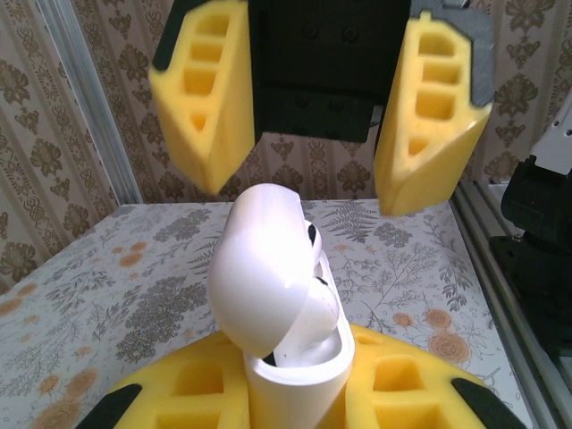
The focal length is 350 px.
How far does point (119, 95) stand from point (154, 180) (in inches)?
7.89

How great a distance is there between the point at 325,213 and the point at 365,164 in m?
0.141

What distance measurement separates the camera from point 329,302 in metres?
0.065

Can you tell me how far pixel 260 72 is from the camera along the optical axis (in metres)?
0.149

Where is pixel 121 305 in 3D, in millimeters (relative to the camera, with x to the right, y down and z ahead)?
(-236, 127, 485)

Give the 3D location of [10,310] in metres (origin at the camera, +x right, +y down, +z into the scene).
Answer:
(-0.412, 0.141, 0.509)

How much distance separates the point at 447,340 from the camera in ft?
1.189

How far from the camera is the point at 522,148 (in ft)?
2.065

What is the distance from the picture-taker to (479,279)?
442mm

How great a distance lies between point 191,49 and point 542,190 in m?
0.358

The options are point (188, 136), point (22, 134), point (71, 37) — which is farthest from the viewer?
point (71, 37)

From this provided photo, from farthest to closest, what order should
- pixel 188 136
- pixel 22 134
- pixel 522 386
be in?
pixel 22 134 → pixel 522 386 → pixel 188 136

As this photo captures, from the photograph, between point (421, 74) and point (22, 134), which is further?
point (22, 134)

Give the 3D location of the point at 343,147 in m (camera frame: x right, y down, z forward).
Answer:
(0.108, -0.133, 0.689)

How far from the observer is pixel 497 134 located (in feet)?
2.060

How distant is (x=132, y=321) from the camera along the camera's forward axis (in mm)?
454

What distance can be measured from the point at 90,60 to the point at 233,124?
76.3cm

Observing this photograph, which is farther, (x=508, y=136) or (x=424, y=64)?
(x=508, y=136)

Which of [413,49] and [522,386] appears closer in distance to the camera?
[413,49]

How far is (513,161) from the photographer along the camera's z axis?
64.3 centimetres

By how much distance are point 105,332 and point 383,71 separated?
1.491 ft

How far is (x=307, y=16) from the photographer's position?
0.431 feet

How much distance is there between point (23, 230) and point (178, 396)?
70.5 centimetres
